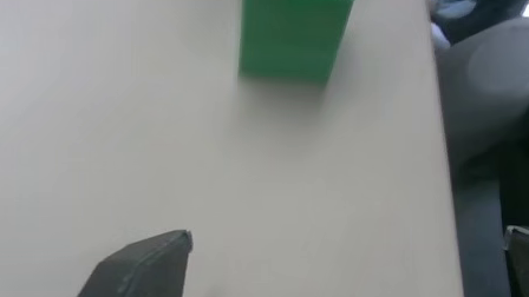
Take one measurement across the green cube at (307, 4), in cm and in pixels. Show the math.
Physical span ≈ 3.0 cm
Edge pixels: (242, 1), (351, 6)
Span in the image = sqrt((351 - 242)^2 + (6 - 1)^2) = 109 px
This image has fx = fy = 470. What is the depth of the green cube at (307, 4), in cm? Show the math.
Depth = focal length * physical span / span in the image = 470 * 3.0 / 109 = 12.9 cm
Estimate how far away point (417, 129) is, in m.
0.151
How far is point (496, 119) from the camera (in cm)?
36.3
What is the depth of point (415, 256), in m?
0.134
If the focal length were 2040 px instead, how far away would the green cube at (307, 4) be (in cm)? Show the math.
Depth = focal length * physical span / span in the image = 2040 * 3.0 / 109 = 56.1 cm
